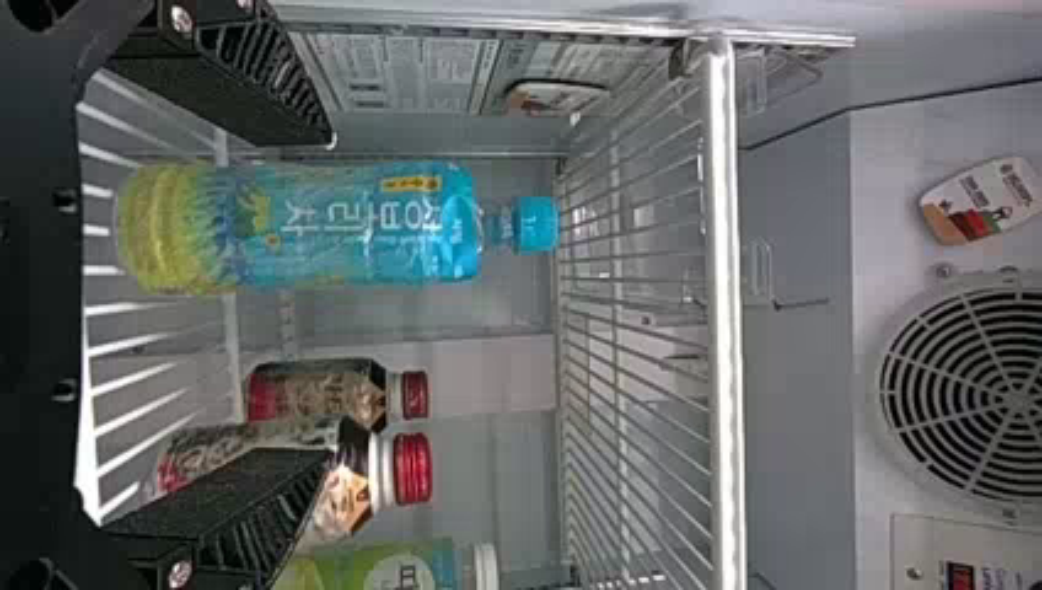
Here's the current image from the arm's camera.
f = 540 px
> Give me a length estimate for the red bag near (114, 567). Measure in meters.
can't see any red bag
> At which pixel can you see the blue-capped bottle, and how far away, in meters?
(332, 227), 0.248m
